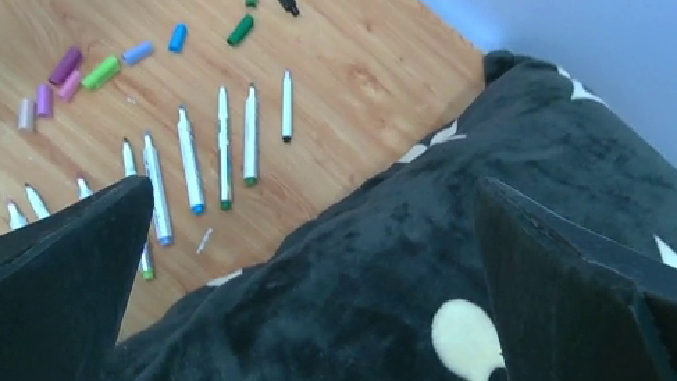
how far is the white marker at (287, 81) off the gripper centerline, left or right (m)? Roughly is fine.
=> left: 0.04
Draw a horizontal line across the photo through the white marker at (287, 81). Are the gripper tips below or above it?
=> below
